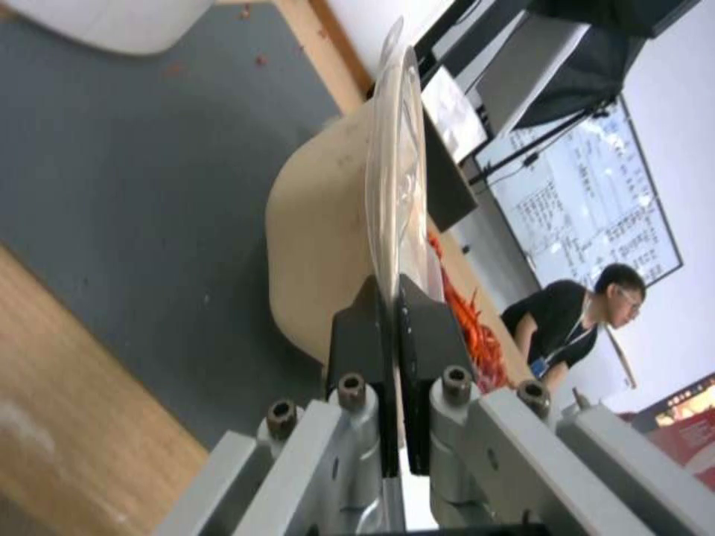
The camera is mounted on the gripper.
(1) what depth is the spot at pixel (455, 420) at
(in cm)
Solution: 9.1 centimetres
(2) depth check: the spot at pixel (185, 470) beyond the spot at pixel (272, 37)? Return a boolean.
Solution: false
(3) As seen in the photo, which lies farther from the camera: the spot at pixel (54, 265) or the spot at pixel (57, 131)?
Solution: the spot at pixel (57, 131)
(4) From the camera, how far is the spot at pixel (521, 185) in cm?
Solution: 264.6 centimetres
